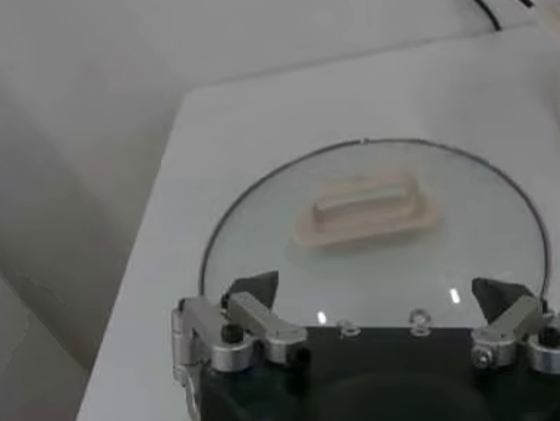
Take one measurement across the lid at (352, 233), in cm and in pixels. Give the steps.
Actual span ≈ 28.5 cm
Edge pixels: (213, 233), (544, 233)
Apparent span = 544 - 213 = 331 px
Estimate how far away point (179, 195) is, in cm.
49.4
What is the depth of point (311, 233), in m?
0.376
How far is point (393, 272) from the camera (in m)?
0.375
